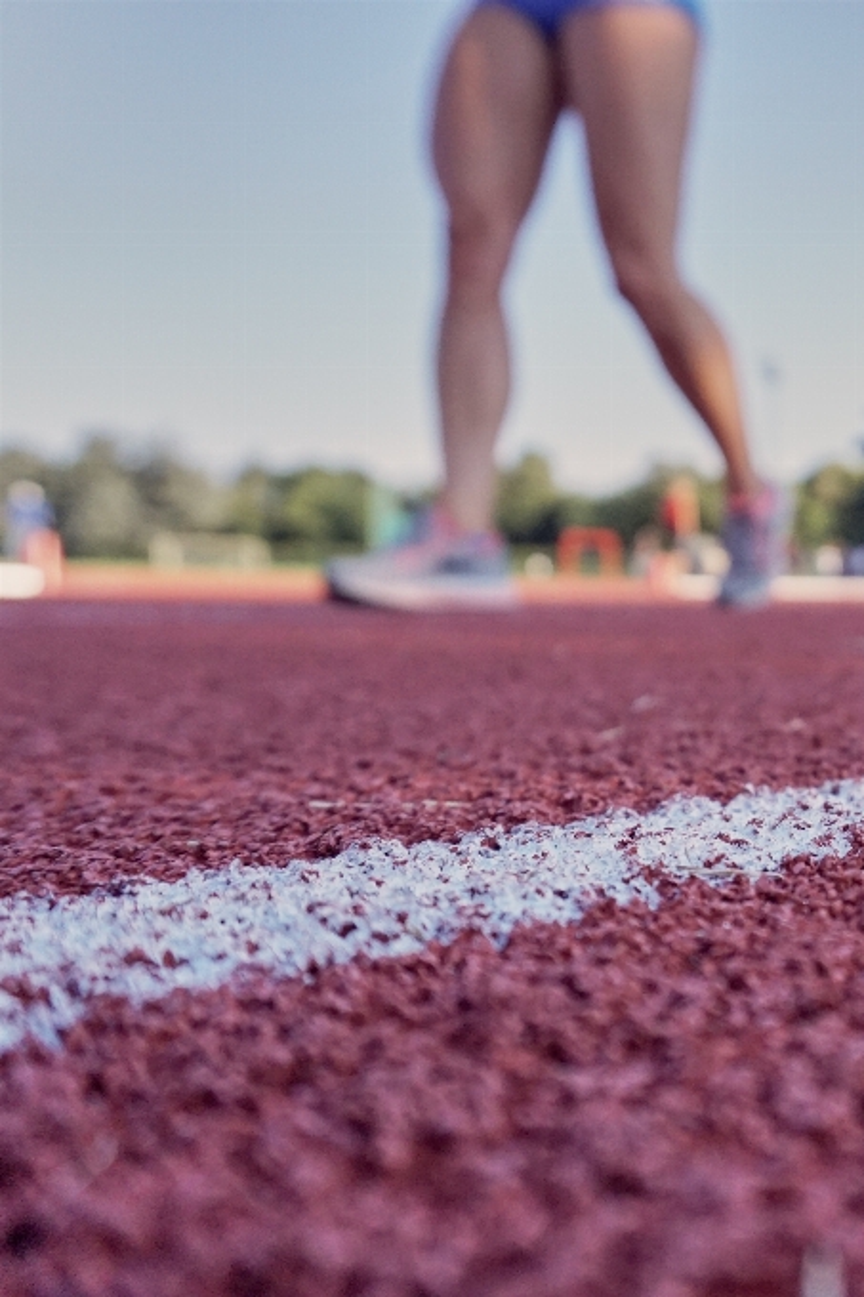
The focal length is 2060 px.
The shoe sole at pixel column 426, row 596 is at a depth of 279 centimeters.
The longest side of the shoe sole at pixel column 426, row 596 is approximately 25 centimeters.
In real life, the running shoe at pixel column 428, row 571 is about 25 centimeters long.
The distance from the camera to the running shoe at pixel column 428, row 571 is 283 centimeters.
